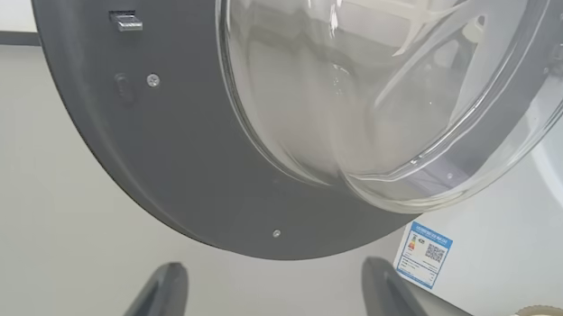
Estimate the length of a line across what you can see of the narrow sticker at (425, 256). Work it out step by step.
Real size ≈ 6.2 cm
Edges: (403, 246), (442, 265)
Size in pixels = sqrt((442 - 403)^2 + (265 - 246)^2) = 43 px
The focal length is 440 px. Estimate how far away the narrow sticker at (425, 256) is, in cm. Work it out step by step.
Depth = focal length * real size / size in pixels = 440 * 6.2 / 43 = 63.4 cm
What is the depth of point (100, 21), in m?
0.210
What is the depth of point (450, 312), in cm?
68.4
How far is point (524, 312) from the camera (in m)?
0.522
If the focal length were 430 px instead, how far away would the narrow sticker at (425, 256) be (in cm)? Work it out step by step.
Depth = focal length * real size / size in pixels = 430 * 6.2 / 43 = 62.0 cm
